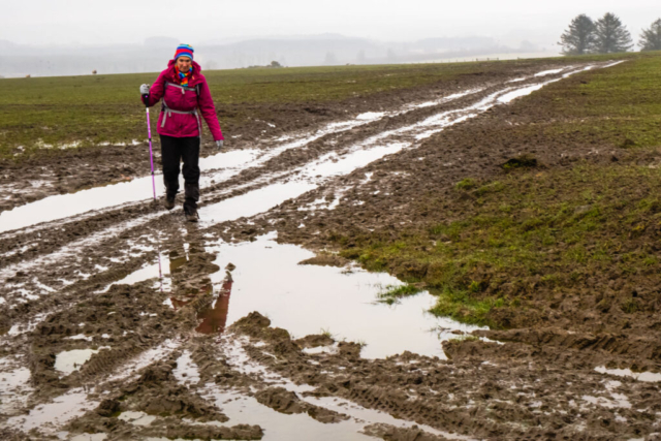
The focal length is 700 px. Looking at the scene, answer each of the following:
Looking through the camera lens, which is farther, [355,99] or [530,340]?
[355,99]

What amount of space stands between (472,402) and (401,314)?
2123 mm

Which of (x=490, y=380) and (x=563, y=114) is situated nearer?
(x=490, y=380)

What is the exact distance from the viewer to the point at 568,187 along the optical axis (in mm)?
11078

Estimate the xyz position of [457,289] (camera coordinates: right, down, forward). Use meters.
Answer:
(1.34, 0.74, 7.47)

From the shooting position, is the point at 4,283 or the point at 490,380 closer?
the point at 490,380

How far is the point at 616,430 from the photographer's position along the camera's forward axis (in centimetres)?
438

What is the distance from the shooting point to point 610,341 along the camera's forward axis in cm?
581

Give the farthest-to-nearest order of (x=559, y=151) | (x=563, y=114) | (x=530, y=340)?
(x=563, y=114), (x=559, y=151), (x=530, y=340)

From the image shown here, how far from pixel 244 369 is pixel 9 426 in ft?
5.69

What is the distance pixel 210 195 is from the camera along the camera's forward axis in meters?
12.5

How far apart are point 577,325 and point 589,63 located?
6995 cm

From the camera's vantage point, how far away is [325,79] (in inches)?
2255

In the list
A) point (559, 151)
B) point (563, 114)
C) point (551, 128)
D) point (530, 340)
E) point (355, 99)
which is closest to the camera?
point (530, 340)

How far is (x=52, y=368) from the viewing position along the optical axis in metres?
5.61

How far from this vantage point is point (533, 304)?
683 cm

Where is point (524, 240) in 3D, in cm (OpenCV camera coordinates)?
(241, 24, 875)

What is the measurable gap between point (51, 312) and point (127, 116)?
20832 millimetres

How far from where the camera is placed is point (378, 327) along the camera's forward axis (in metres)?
6.61

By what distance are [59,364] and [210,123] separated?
5905 mm

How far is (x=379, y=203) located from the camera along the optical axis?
11469 mm

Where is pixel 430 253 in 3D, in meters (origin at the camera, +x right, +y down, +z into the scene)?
(1.22, 0.41, 8.64)

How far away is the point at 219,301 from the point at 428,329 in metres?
2.25
